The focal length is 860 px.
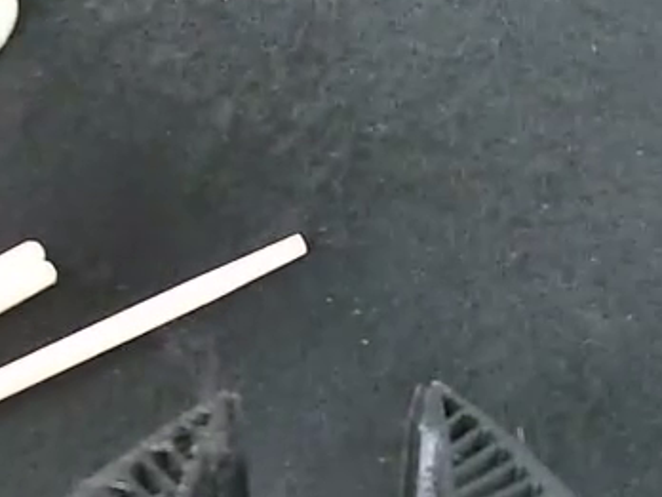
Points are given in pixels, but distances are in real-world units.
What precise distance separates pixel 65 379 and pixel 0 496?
0.03 meters

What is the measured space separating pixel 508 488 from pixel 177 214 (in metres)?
0.11

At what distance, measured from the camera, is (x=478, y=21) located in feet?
0.71

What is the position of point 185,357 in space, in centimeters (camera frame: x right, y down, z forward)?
(-3.1, 2.3, 18.3)

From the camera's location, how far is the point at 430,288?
0.19 m

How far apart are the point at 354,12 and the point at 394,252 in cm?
6.6

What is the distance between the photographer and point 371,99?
20.8 centimetres

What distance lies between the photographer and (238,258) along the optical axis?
7.55 inches

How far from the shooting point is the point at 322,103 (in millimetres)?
208

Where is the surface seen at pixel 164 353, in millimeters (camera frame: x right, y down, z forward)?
(-36, 22, 183)

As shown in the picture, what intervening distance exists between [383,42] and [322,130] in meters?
0.03

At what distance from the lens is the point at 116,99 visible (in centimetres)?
21.0

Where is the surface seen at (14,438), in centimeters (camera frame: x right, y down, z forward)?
(-6.6, 3.9, 17.6)

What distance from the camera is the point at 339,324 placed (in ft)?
0.60

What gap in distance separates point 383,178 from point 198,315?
52mm

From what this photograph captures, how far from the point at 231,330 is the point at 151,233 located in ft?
0.10

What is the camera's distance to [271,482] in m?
0.17

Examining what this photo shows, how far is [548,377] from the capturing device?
178 millimetres
